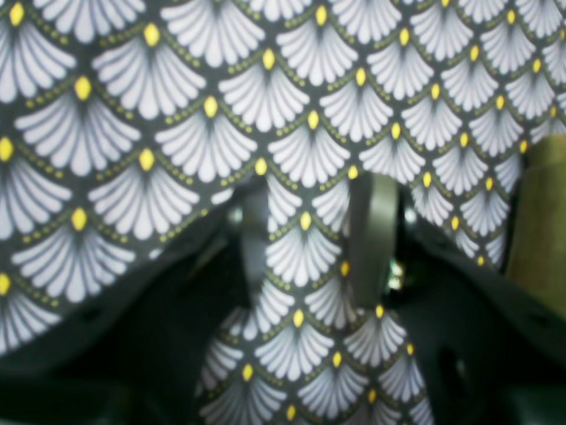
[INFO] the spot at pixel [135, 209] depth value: 11.3 cm
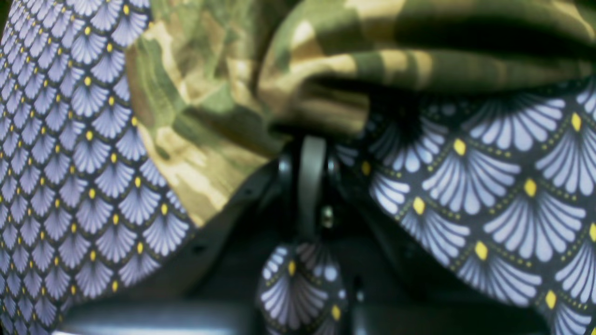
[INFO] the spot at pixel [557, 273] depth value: 9.3 cm
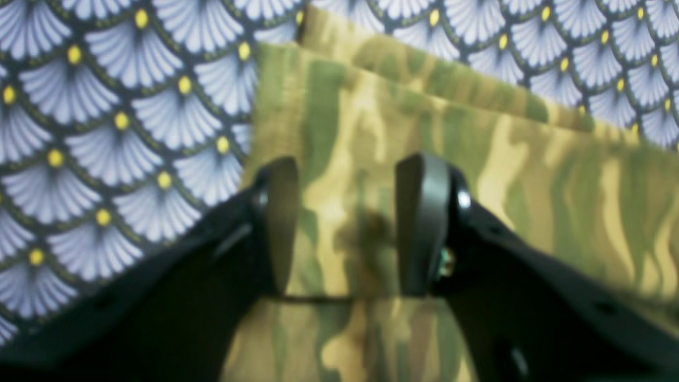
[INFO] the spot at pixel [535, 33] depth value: 16.9 cm
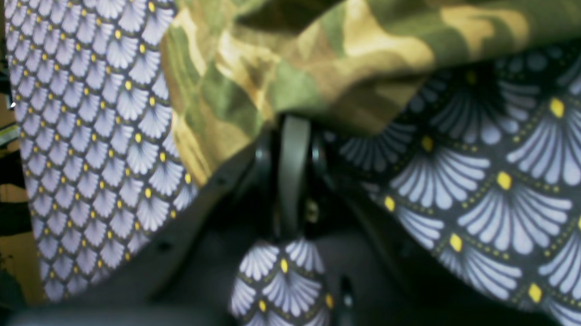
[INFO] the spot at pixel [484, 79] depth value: 11.6 cm
